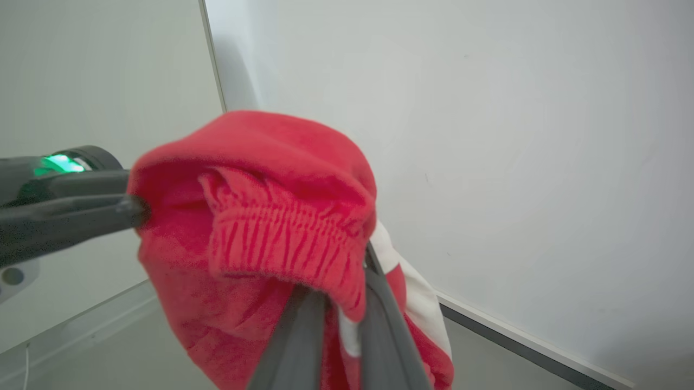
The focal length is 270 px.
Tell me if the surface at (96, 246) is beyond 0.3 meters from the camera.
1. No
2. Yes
2. Yes
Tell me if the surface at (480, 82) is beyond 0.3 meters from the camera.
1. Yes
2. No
1. Yes
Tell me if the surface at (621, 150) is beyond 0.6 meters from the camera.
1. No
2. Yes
1. No
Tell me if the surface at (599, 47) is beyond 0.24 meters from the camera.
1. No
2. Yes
2. Yes
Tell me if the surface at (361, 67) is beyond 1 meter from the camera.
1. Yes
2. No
2. No
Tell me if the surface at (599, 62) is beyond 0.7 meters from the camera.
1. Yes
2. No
2. No
